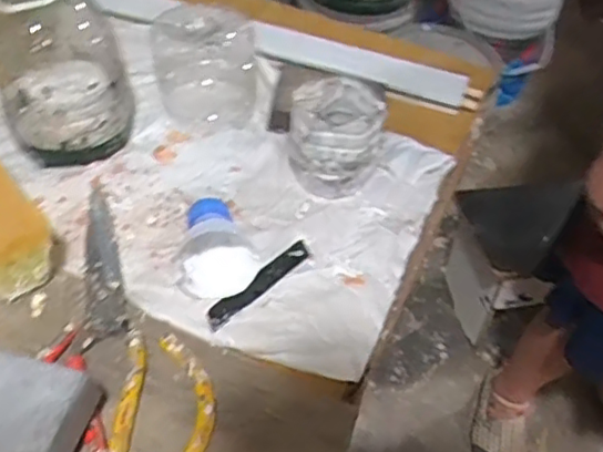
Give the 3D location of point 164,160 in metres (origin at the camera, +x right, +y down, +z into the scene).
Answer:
(-0.112, -0.054, 0.568)

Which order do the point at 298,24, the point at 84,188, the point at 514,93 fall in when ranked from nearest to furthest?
the point at 84,188
the point at 298,24
the point at 514,93

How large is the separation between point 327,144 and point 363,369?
6.50 inches

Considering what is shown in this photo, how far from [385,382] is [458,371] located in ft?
0.540

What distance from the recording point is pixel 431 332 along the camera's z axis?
57.24 inches

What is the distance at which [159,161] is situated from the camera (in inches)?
22.34

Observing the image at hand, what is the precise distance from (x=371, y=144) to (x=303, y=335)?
0.519 ft

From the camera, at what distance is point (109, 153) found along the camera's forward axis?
1.830ft

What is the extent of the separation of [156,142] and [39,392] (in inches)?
10.41

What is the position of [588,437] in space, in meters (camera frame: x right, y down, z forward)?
(0.556, 0.410, 1.342)

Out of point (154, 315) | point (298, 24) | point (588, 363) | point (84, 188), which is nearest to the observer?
point (154, 315)

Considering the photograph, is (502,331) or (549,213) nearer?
(549,213)

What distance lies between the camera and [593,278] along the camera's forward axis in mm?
898

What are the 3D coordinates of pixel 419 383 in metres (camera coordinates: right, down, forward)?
(0.238, 0.319, 1.401)

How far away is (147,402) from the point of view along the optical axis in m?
0.412

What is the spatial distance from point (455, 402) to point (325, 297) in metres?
0.999

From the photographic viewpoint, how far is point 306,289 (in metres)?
0.491

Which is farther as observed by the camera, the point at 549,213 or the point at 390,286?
the point at 549,213

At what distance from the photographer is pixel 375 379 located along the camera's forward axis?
1372 millimetres

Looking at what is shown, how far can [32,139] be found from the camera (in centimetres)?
54.2

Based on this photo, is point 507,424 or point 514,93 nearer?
point 507,424

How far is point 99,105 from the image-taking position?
531 millimetres

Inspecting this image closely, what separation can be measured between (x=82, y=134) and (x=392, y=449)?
3.163 feet
